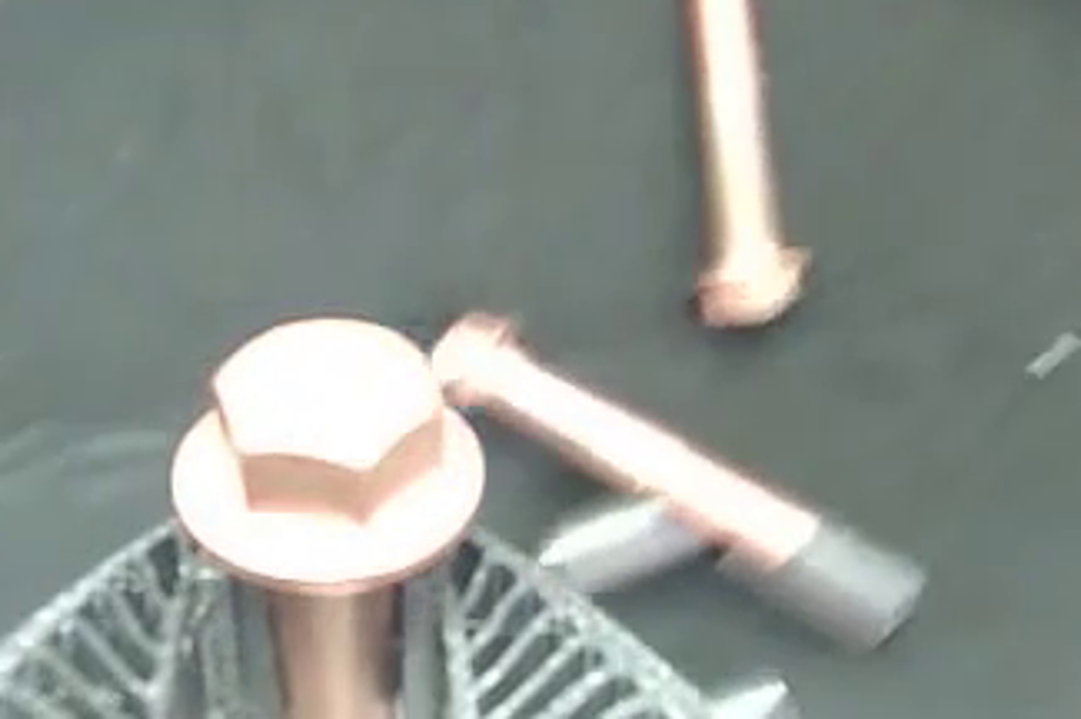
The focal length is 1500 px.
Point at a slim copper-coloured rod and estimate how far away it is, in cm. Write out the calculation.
Position in the image: (799, 554)
Edge pixels: (441, 343), (904, 619)
Size in the image = √((904 − 441)² + (619 − 343)²) = 539 px
Real size ≈ 10.5 cm
Depth = focal length × real size / size in the image = 1500 × 10.5 / 539 = 29.2 cm
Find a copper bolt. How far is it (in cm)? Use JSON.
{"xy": [756, 271], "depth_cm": 28.3}
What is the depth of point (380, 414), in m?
0.120
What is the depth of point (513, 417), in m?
0.290
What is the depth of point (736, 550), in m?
0.292
